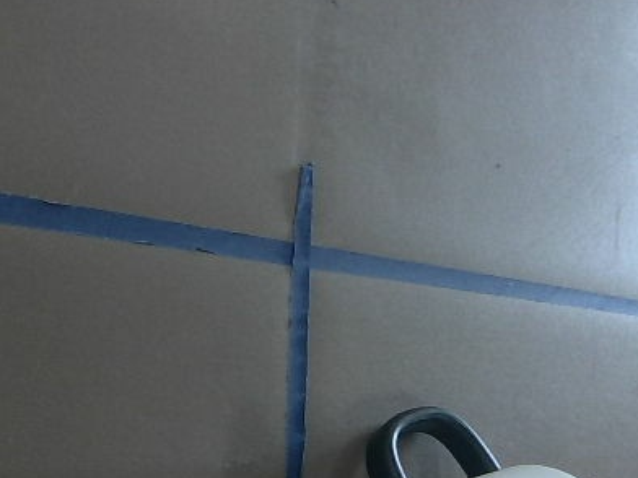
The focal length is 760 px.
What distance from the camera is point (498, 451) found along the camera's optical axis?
37.9 cm

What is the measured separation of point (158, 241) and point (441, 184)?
162 millimetres

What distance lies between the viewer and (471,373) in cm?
37.3

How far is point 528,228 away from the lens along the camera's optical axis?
1.378ft

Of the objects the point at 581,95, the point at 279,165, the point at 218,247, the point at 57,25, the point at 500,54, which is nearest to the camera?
the point at 57,25

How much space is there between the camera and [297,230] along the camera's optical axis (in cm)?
31.4

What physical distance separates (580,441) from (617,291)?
0.10 m

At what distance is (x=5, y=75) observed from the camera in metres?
0.24

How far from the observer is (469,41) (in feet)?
1.34

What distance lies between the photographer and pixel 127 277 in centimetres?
26.2

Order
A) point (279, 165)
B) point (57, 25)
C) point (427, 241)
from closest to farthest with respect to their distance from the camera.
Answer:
point (57, 25) < point (279, 165) < point (427, 241)

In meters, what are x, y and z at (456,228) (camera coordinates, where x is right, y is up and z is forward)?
(0.069, 0.005, 0.380)

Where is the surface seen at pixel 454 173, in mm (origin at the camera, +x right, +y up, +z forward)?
(69, 34, 385)

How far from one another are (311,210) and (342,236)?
20mm

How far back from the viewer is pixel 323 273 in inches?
12.58

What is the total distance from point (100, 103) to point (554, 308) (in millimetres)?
278

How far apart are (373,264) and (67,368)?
0.15m

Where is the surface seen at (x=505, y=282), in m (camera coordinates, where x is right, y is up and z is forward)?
(0.098, -0.023, 0.400)

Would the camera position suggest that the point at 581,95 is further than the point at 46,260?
Yes

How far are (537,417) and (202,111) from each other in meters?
0.24

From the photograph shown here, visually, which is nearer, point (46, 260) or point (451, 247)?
point (46, 260)

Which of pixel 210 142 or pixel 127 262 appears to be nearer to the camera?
pixel 127 262

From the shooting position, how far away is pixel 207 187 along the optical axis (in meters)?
0.29
